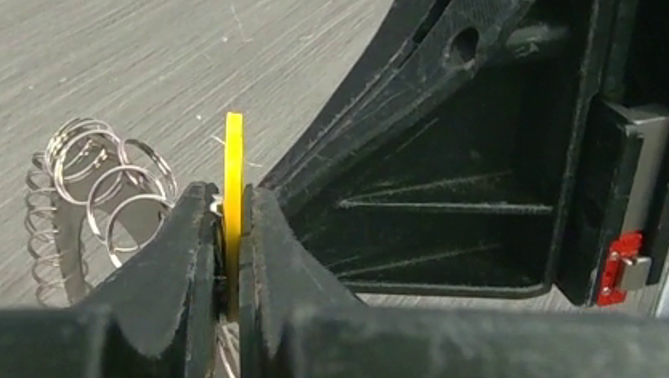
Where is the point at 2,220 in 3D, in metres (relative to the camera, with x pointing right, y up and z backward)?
(-0.175, -0.017, -0.349)

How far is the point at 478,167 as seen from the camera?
168 mm

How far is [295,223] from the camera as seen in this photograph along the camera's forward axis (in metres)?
0.161

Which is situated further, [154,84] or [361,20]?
[361,20]

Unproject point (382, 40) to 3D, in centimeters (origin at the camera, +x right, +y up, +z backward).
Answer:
(1.1, 3.5, -16.6)

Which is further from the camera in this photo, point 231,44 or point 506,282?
point 231,44

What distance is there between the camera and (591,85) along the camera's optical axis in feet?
0.484

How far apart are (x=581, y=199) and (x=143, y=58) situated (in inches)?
14.43

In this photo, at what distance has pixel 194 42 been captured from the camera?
0.490m

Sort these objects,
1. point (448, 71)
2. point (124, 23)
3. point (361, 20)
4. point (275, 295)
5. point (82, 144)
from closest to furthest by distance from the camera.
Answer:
point (275, 295), point (448, 71), point (82, 144), point (124, 23), point (361, 20)

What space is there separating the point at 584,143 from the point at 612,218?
0.017 meters

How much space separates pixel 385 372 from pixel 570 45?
125 mm

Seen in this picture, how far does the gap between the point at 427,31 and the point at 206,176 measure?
0.895ft

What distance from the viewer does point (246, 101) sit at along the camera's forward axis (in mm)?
465

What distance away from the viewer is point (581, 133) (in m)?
0.153

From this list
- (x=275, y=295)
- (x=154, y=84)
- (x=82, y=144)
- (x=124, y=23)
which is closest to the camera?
(x=275, y=295)

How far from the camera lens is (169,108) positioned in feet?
1.441

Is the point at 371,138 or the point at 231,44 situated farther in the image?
the point at 231,44

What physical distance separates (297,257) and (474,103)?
7.1cm

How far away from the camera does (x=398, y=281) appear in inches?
6.85

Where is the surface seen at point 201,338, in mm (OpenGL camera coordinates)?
(-14, -16, -74)

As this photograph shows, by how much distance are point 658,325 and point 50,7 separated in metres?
0.503

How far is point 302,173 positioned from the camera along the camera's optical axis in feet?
0.522
